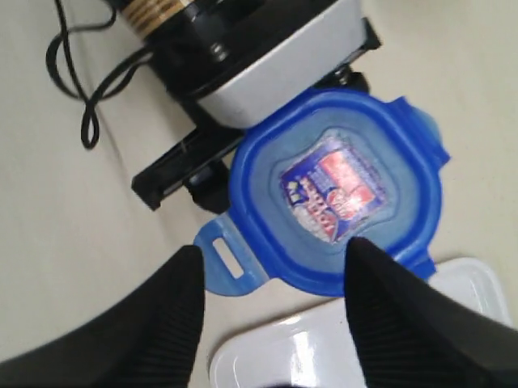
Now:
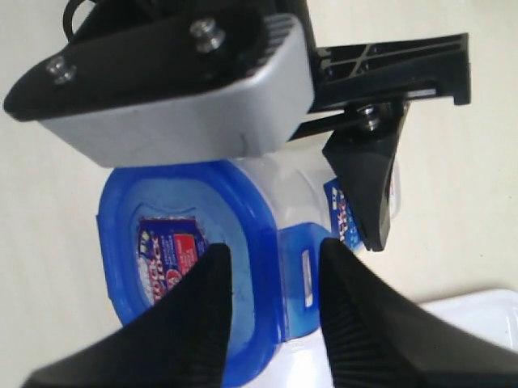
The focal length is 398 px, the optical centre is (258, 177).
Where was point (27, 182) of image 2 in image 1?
[46, 222]
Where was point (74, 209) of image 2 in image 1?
[85, 239]
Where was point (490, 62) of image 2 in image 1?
[391, 80]
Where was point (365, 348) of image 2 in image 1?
on the gripper
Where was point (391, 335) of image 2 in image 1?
on the gripper
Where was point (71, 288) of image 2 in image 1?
[89, 305]
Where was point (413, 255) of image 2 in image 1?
hidden
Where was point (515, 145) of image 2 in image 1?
hidden
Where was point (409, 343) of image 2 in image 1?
on the gripper
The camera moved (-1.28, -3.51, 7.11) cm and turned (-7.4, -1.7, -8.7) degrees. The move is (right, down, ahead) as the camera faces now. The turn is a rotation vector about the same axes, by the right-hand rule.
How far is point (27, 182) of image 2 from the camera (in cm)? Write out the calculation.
Match in image 1: (46, 222)
Lens distortion: small
With the camera's turn undone = (46, 222) rotated by (7.4, 1.7, 8.7) degrees = (61, 139)
Parallax in y = 139 - 182 = -43 px
Pixels from centre = 139 - 177 = -38 px
Depth = (focal length * move down - pixels from centre * move ahead) / parallax = (398 * (-3.51) - (-38) * 7.11) / (-43) = (-1396.98 - (-270.18)) / (-43) = -1126.8 / (-43) = 26.2 cm
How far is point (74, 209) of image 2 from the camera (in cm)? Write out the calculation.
Match in image 1: (85, 239)
Lens distortion: small
With the camera's turn undone = (85, 239) rotated by (7.4, 1.7, 8.7) degrees = (97, 162)
Parallax in y = 162 - 209 = -47 px
Pixels from centre = 162 - 177 = -15 px
Depth = (focal length * move down - pixels from centre * move ahead) / parallax = (398 * (-3.51) - (-15) * 7.11) / (-47) = (-1396.98 - (-106.65)) / (-47) = -1290.33 / (-47) = 27.5 cm
